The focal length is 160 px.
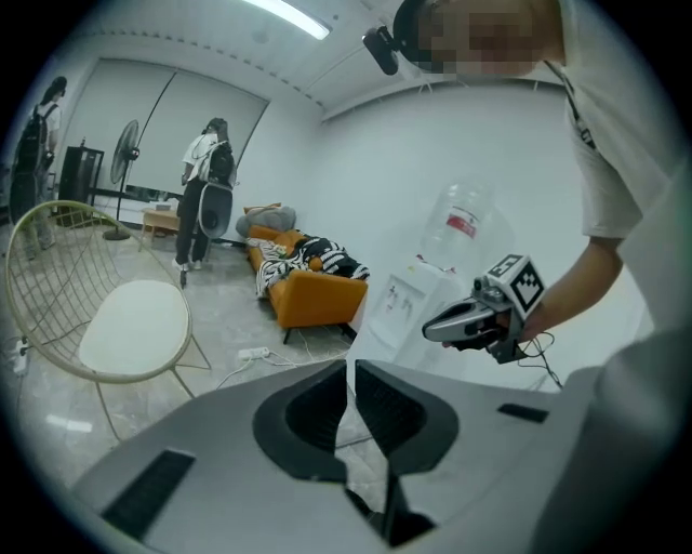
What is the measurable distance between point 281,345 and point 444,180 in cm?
164.5

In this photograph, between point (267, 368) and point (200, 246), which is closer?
point (267, 368)

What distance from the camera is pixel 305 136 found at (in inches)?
88.63

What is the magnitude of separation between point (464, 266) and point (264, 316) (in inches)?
58.87

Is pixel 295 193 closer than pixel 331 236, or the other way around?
pixel 331 236

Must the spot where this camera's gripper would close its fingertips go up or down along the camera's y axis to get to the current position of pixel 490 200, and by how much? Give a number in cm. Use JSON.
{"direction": "up", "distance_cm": 45.1}

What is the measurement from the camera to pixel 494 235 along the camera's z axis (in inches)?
29.57

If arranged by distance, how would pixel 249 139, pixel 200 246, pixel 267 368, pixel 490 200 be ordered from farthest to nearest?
pixel 249 139, pixel 200 246, pixel 267 368, pixel 490 200

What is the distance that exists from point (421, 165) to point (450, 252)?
2.949ft

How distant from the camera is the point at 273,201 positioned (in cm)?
247.4

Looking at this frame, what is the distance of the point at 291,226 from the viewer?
237.6 centimetres

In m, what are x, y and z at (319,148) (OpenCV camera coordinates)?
(-0.494, -2.213, 2.341)

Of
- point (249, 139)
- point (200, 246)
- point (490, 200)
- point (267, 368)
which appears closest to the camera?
point (490, 200)

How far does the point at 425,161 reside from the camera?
3.538 ft

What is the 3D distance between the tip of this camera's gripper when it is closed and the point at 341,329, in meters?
1.507

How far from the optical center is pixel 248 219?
1.956 meters

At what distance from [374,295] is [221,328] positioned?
1.163 metres

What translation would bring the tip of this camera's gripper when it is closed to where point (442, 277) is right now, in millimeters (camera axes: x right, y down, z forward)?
(378, -57, 507)

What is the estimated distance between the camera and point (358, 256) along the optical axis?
1.492m

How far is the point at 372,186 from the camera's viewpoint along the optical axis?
1.449 m

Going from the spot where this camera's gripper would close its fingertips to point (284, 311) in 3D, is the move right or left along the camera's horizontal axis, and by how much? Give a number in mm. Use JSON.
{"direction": "left", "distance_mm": 401}

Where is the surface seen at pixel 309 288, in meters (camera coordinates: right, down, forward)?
(-0.239, 0.062, 0.993)

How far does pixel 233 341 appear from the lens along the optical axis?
87.1 centimetres

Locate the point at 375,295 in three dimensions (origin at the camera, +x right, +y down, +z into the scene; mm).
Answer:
(222, 143, 1317)

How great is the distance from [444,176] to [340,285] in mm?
1103

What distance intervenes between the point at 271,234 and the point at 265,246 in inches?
18.55

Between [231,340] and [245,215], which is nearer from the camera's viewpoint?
[231,340]
